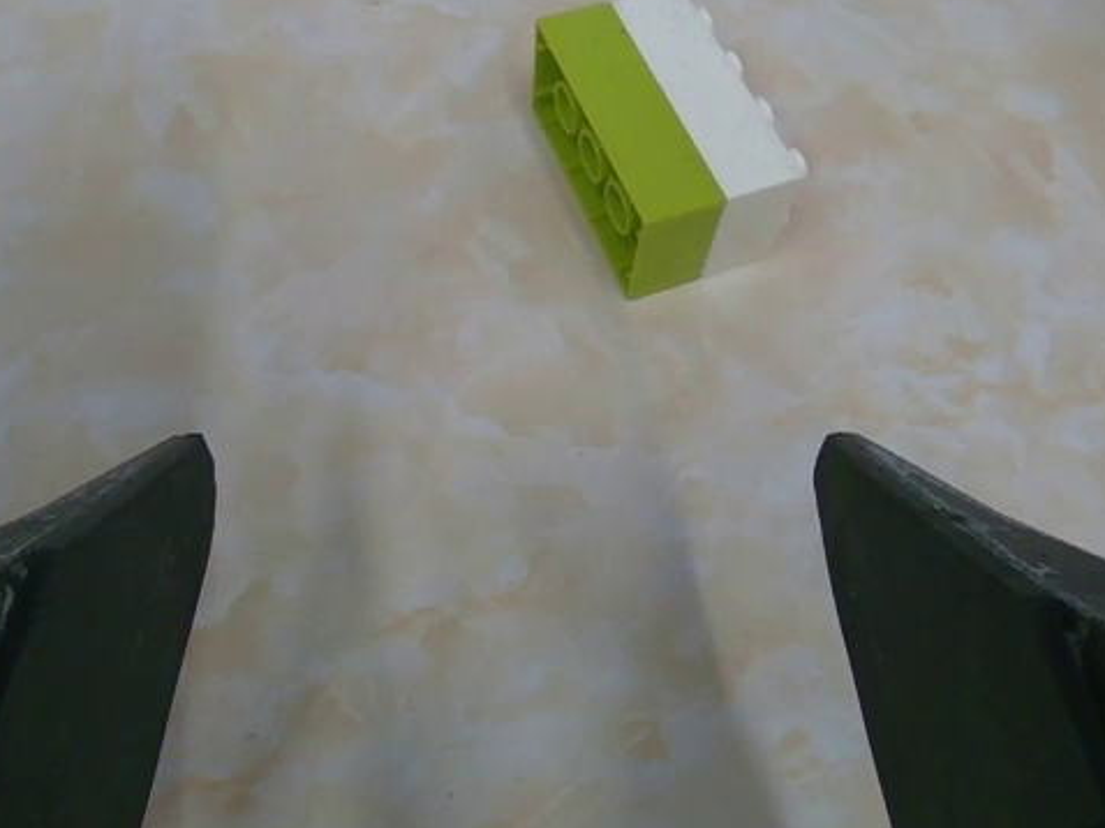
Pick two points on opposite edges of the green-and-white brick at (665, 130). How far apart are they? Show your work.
Real span ≈ 7.0 cm
Opposite edges: (603, 2), (732, 266)
Span in pixels = √((732 − 603)² + (266 − 2)²) = 294 px
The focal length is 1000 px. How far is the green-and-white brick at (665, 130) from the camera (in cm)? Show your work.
Depth = focal length × real span ÷ span in pixels = 1000 × 7.0 ÷ 294 = 23.8 cm
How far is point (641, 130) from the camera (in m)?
0.22
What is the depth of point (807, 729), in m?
0.19
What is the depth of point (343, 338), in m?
0.23
